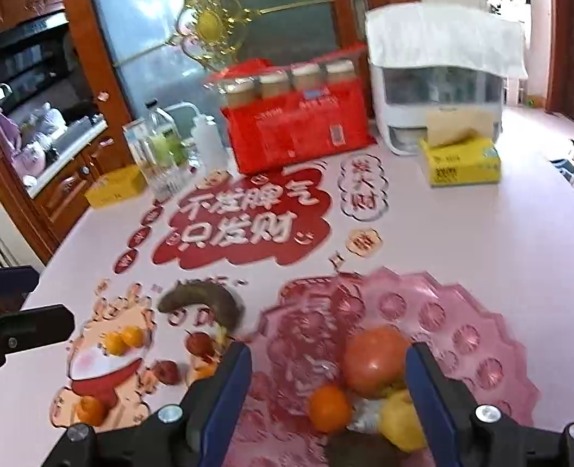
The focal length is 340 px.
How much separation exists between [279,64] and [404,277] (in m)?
0.629

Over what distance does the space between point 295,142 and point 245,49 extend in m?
0.296

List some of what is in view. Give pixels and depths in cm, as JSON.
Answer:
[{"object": "pink plate", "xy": [490, 338], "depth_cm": 24.8}, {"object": "table", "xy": [544, 268], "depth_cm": 34.4}]

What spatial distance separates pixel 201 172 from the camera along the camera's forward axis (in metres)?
0.776

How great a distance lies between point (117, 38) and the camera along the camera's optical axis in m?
0.706

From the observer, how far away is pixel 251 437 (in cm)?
24.9

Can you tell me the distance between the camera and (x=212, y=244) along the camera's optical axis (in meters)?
0.549

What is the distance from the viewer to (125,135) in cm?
83.3

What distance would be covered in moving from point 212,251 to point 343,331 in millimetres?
283

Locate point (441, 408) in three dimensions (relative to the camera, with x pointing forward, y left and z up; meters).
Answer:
(0.072, -0.040, -0.046)

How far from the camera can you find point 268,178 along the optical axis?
2.200ft

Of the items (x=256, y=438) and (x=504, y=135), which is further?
(x=504, y=135)

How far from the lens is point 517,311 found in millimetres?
314

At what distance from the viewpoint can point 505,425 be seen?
0.192 ft

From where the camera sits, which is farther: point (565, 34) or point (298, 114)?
point (565, 34)

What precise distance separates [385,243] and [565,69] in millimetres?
3196

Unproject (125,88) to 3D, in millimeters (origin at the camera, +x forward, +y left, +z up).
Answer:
(797, 465, 412)
